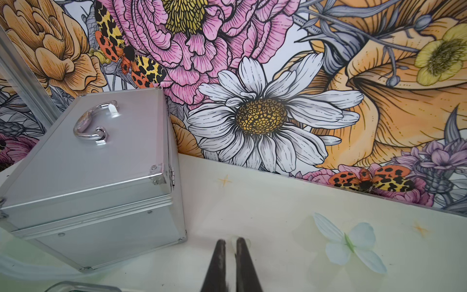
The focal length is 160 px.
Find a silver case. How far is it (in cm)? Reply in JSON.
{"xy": [88, 164], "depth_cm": 18.5}
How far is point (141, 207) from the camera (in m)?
0.196
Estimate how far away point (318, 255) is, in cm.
27.0
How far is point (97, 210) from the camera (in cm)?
18.0
